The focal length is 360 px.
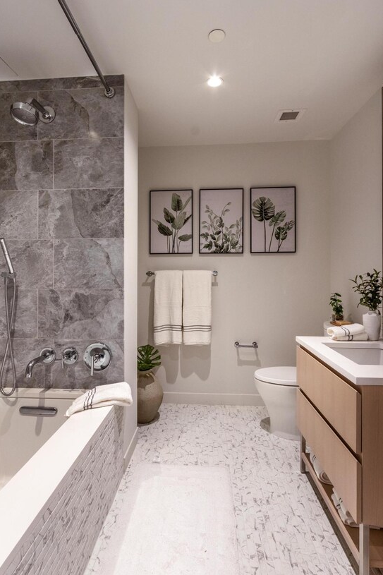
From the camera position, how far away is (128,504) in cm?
188

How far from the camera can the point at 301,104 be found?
8.00 feet

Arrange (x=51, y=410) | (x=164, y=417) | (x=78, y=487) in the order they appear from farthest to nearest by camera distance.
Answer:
(x=164, y=417) > (x=51, y=410) > (x=78, y=487)

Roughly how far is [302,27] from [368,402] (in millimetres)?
1685

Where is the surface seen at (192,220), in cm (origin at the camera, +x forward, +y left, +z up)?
(315, 0, 60)

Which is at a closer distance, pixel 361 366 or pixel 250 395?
pixel 361 366

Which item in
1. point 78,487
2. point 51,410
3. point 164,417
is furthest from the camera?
point 164,417

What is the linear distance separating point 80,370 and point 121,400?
1.28 ft

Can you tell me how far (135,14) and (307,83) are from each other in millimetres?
1149

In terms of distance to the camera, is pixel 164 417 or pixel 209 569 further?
pixel 164 417

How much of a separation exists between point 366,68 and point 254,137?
1.09 m

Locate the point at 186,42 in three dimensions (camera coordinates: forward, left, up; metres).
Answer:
(1.76, 0.03, 1.24)

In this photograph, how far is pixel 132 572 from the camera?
4.81ft

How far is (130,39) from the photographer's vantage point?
173 centimetres

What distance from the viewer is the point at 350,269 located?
2692 mm

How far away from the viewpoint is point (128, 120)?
216 centimetres

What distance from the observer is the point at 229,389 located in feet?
10.6

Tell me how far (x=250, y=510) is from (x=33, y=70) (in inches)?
105

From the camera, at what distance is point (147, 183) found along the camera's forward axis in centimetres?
318

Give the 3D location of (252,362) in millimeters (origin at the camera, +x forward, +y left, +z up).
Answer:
(3214, -530, -658)

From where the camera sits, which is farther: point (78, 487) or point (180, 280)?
point (180, 280)

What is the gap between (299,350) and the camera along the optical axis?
7.11 feet

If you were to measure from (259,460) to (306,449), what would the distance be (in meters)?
0.30
